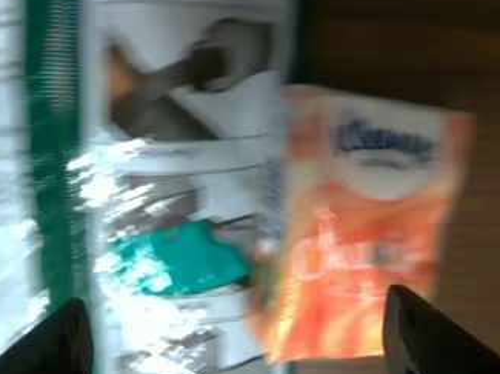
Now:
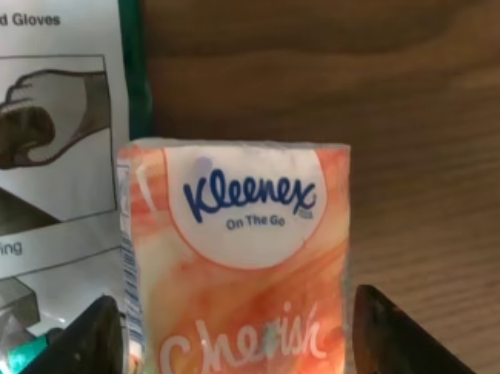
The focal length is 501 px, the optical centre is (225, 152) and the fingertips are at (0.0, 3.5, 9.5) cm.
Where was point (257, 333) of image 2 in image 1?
[368, 250]
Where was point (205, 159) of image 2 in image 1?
[351, 109]
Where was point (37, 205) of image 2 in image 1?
[211, 123]
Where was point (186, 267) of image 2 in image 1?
[323, 189]
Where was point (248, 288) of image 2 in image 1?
[368, 214]
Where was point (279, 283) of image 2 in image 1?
[393, 215]
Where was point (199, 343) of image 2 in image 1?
[324, 247]
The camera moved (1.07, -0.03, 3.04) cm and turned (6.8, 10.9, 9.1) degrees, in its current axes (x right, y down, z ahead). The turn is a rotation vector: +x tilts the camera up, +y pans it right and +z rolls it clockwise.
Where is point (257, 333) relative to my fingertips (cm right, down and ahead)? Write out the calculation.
Match in image 1: (368, 250)
Lens distortion: small
Corrected for the turn = (368, 250) rotated by (-6.8, -10.9, -9.1) degrees = (290, 292)
Disparity in y = 292 - 333 = -41 px
Pixels from centre = 292 - 152 = 140 px
Depth = (focal length · move down - pixels from centre · move ahead) / disparity = (501 · (-0.03) - 140 · 3.04) / (-41) = (-15.03 - 425.6) / (-41) = -440.63 / (-41) = 10.7 cm
Right of the camera = (x - centre x) · depth / focal length = (257 - 225) · 10.7 / 501 = 0.7 cm
Down from the camera = (y - centre y) · depth / focal length = (333 - 152) · 10.7 / 501 = 3.9 cm
From the fingertips = (right, down, depth) - fingertips = (0.7, 3.9, 10.7) - (0.0, 3.5, 9.5) = (0.7, 0.4, 1.2) cm
Would the fingertips close on that exact spot? maybe
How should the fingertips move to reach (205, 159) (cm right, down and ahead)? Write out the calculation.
Match in image 1: (351, 109)
Lens distortion: small
Corrected for the turn = (351, 109) rotated by (-6.8, -10.9, -9.1) degrees = (250, 158)
Disparity in x = 250 - 205 = 45 px
Pixels from centre = 250 - 225 = 25 px
Depth = (focal length · move right - pixels from centre · move ahead) / disparity = (501 · 1.07 - 25 · 3.04) / 45 = (536.07 - 76) / 45 = 460.07 / 45 = 10.2 cm
Right of the camera = (x - centre x) · depth / focal length = (205 - 225) · 10.2 / 501 = -0.4 cm
Down from the camera = (y - centre y) · depth / focal length = (159 - 152) · 10.2 / 501 = 0.1 cm
From the fingertips = (right, down, depth) - fingertips = (-0.4, 0.1, 10.2) - (0.0, 3.5, 9.5) = (-0.4, -3.4, 0.7) cm
Would the fingertips close on that exact spot? no
